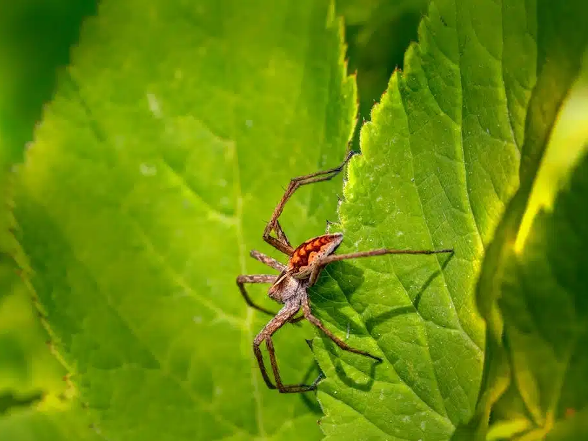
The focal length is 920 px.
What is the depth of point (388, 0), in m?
0.133
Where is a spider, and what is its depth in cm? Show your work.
Location: (302, 281)
Opposite edges: (269, 387), (352, 152)
Size in the image = sqrt((352 - 269)**2 + (387 - 152)**2) = 249 px
Real size ~ 3.2 cm
Distance = focal length * real size / size in the image = 920 * 3.2 / 249 = 11.8 cm
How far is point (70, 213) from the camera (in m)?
0.107
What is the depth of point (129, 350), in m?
0.107
